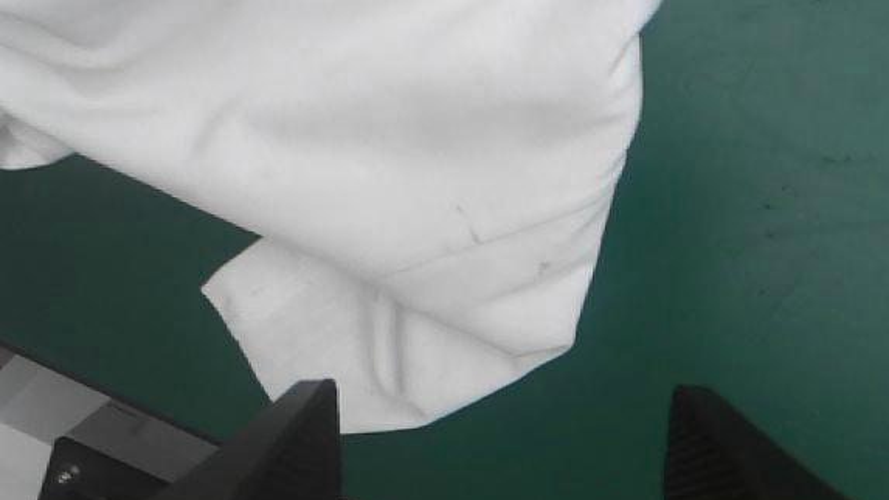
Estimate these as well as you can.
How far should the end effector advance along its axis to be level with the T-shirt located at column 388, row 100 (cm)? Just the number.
9.8
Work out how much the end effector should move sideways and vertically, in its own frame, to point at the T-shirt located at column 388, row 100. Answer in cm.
left: 3.0; up: 3.5
